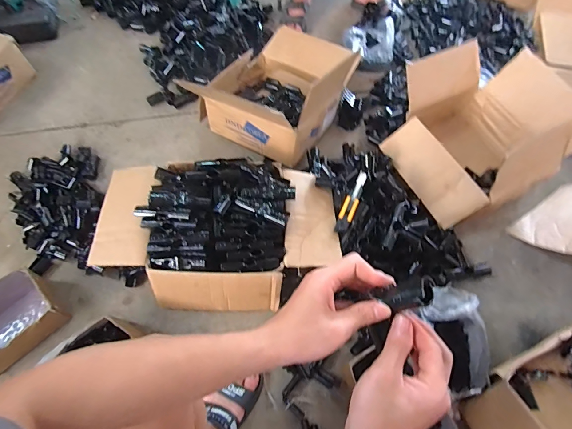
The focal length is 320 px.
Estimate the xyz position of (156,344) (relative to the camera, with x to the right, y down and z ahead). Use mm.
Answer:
(-125, 125, 307)

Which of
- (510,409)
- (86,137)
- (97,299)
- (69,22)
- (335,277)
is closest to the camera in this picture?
(335,277)

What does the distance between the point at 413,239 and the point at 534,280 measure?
409 mm

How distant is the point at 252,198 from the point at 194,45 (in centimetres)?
71.3

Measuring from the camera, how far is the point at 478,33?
1359 millimetres

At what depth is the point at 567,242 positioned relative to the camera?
865 mm

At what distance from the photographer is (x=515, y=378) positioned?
2.220 feet

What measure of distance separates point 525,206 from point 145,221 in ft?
3.633

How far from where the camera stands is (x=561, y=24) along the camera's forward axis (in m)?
1.418

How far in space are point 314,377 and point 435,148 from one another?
681 mm

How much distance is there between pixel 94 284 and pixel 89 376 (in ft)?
2.102

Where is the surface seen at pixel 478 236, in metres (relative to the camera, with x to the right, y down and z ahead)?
(0.564, 0.065, 0.965)

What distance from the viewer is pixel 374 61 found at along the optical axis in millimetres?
1215

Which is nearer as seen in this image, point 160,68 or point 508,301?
point 508,301

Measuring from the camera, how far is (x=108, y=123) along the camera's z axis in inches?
41.66

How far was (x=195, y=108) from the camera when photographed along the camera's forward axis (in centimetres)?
108.3

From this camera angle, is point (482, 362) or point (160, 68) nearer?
point (482, 362)

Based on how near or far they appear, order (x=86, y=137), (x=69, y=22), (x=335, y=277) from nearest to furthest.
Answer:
(x=335, y=277), (x=86, y=137), (x=69, y=22)

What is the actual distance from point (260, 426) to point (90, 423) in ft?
1.727

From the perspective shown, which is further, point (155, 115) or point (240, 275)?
point (155, 115)

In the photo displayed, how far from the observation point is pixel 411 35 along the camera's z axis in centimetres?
135.9

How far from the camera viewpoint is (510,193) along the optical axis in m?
0.900

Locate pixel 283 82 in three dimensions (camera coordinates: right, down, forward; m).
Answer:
(-0.013, -0.477, 1.166)
